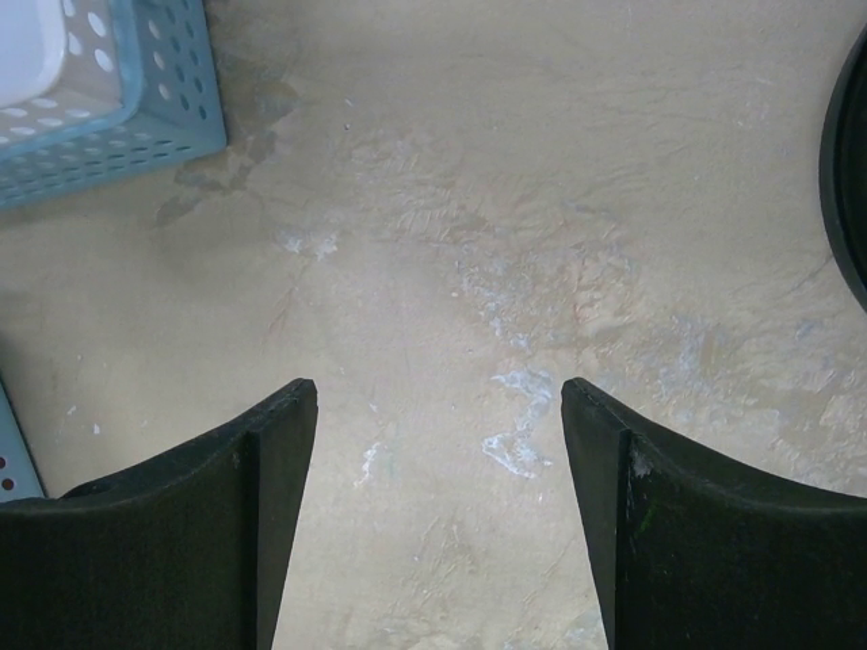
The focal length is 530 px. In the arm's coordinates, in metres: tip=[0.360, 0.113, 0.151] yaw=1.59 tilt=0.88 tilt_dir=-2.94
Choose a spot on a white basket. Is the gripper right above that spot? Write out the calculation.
White basket: at (58, 54)
Where the gripper would land: (498, 352)
Offset right in the image ≈ -0.141 m
Offset up in the image ≈ 0.115 m
Image right, in the arm's axes = (cos(yaw), sin(yaw)) = (cos(1.59), sin(1.59)) = (-0.019, 1.000)
Image up, in the arm's axes = (-sin(yaw), cos(yaw)) = (-1.000, -0.019)
Move = offset right × image right + offset up × image up = -0.141 × (-0.019, 1.000) + 0.115 × (-1.000, -0.019) = (-0.112, -0.143) m
Target = tip + move = (0.360, 0.113) + (-0.112, -0.143) = (0.248, -0.030) m
Distance to move = √((-0.112)² + (-0.143)²) = 0.182 m
Lined up (within 0.02 m)? 0.182 ≥ 0.02, so no
